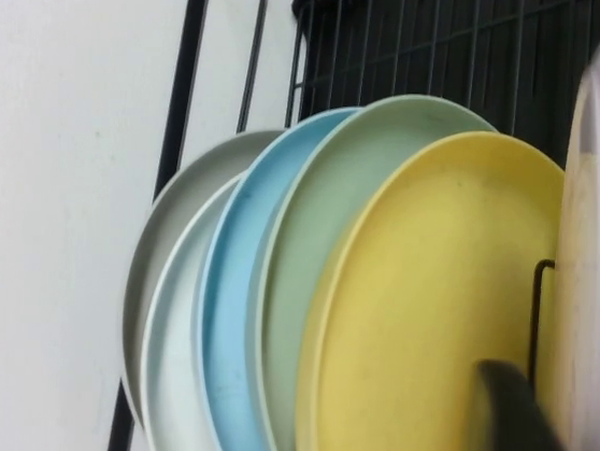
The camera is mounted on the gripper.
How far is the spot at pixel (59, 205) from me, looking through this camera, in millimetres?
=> Close to 364 mm.
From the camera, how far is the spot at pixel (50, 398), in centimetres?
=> It's 35.3 cm away.
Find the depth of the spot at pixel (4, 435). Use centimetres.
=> Looks like 33.5 cm.
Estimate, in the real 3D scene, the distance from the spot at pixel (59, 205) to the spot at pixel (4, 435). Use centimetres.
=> The distance is about 12.4 cm.
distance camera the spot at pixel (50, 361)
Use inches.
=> It's 14.0 in away.
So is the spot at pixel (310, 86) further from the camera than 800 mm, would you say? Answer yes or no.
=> No.
